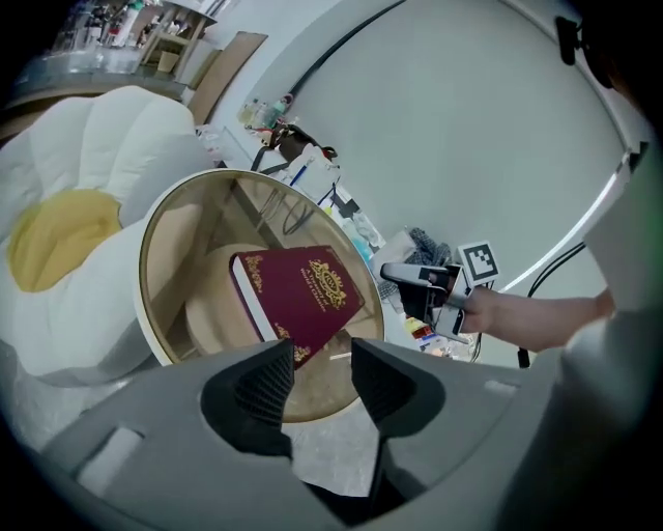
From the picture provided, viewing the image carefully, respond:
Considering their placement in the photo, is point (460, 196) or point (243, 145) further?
point (243, 145)

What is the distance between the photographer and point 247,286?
0.18 m

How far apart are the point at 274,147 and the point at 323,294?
937mm

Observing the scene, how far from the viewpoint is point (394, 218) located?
2.424ft

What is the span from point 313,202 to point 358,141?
1.645 ft

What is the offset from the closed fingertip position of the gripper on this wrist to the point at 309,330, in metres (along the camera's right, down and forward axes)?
(-0.035, 0.036, 0.085)

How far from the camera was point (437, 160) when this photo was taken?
56.4cm

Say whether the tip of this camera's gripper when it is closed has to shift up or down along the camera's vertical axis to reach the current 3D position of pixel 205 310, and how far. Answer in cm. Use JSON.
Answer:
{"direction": "down", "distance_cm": 7.3}

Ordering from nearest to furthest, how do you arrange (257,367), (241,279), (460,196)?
(257,367) → (241,279) → (460,196)

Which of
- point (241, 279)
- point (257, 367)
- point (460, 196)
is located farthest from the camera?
point (460, 196)

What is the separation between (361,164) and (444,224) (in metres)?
0.52

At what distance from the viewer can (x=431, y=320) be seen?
0.701 feet

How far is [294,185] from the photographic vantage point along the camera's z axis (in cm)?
68.6

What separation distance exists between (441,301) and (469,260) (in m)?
0.07

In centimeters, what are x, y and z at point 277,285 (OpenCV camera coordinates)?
(-7.1, 3.1, 20.1)

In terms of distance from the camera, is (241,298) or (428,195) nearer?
(241,298)

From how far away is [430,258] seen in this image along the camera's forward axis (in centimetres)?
58.5

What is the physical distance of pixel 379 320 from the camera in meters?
0.45

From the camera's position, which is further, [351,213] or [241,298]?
[351,213]

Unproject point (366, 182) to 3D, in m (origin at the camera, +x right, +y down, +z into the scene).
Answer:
(0.189, -0.423, 0.754)

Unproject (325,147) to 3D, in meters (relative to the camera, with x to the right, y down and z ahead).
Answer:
(-0.022, -0.600, 0.707)

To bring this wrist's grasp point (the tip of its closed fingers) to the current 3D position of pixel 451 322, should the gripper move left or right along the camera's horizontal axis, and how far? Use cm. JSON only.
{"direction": "right", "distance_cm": 17.6}

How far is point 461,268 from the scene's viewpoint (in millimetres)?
187

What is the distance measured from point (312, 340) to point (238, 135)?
1152 mm

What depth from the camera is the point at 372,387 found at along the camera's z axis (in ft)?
0.24

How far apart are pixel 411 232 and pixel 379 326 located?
46.4 cm

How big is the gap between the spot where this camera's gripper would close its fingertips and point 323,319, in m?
0.12
